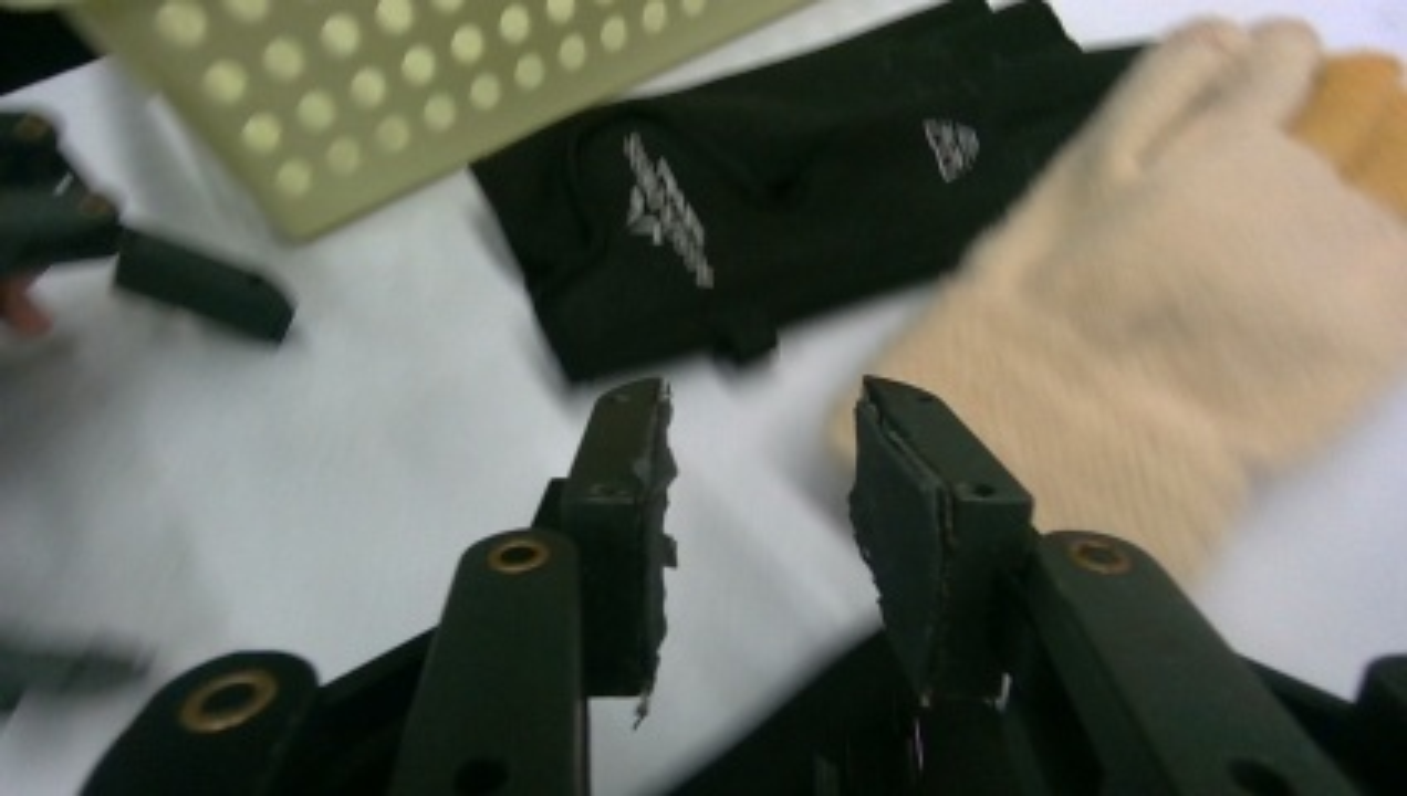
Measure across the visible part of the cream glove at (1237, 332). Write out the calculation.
Actual size ~ 8.3 cm
Endpoints: (1053, 167), (1344, 429)
Size in the image = sqrt((1344 - 1053)**2 + (429 - 167)**2) = 392 px
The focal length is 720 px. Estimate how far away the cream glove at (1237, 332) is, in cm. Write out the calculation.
Distance = focal length * actual size / size in the image = 720 * 8.3 / 392 = 15.2 cm
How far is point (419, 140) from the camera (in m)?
0.206
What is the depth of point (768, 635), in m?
0.146
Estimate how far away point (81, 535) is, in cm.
17.1
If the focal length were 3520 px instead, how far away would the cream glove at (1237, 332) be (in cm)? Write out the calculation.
Distance = focal length * actual size / size in the image = 3520 * 8.3 / 392 = 74.5 cm
